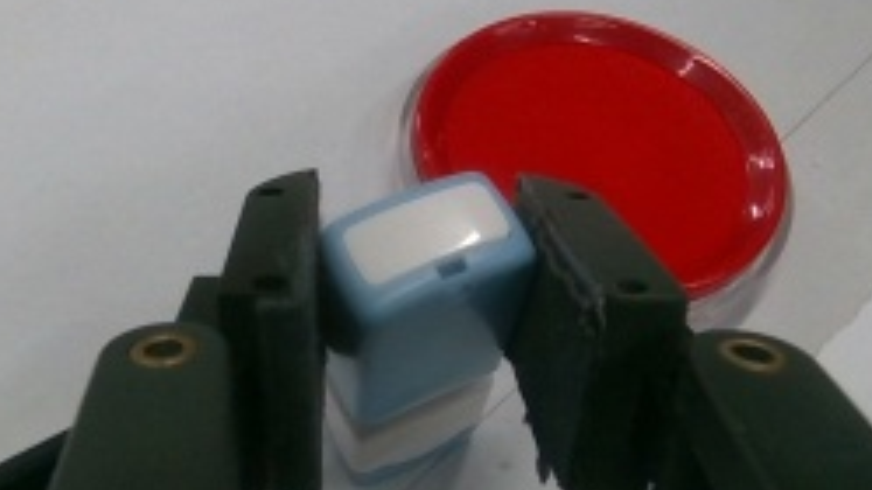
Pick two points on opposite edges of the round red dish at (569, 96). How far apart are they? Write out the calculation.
Actual size: about 7.4 cm
Edges: (441, 59), (782, 213)
Size in the image = sqrt((782 - 441)^2 + (213 - 59)^2) = 374 px
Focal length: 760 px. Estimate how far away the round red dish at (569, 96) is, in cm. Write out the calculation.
Distance = focal length * actual size / size in the image = 760 * 7.4 / 374 = 15.0 cm
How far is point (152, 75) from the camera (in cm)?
17.5
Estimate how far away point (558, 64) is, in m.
0.166
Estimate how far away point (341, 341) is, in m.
0.098
